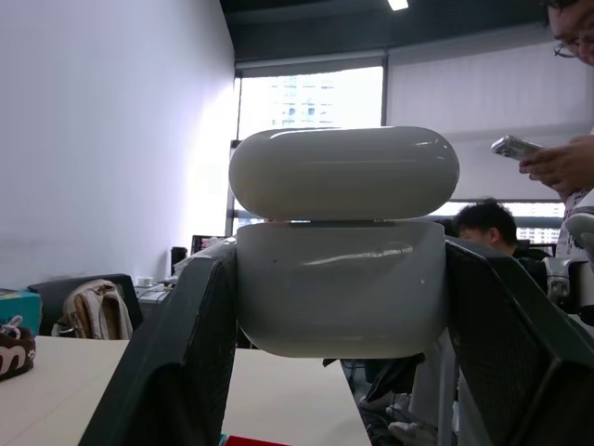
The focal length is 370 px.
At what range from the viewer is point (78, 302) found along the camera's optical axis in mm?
1085

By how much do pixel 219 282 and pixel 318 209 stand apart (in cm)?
2.8

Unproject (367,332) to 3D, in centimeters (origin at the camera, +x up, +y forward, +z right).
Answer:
(-2.4, 8.4, 1.6)

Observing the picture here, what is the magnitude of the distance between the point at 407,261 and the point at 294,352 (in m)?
0.04

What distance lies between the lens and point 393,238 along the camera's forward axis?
8.7 centimetres

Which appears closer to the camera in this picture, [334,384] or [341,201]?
[341,201]

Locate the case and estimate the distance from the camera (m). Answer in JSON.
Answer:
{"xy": [342, 270], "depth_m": 0.086}

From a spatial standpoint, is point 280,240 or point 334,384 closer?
point 280,240

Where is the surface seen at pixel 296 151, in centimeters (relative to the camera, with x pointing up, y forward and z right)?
(1.7, 8.3, 0.0)

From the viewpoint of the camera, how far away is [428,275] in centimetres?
8.6

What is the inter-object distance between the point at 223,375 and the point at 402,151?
6.2 cm

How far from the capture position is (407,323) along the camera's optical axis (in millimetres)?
84

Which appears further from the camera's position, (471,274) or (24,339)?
(24,339)

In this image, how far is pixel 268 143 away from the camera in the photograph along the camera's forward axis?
8.5 cm

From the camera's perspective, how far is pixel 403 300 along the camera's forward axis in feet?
0.28

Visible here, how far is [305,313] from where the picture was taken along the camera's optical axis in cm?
8.5

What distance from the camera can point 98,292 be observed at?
1180 millimetres

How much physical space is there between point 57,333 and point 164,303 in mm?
1198
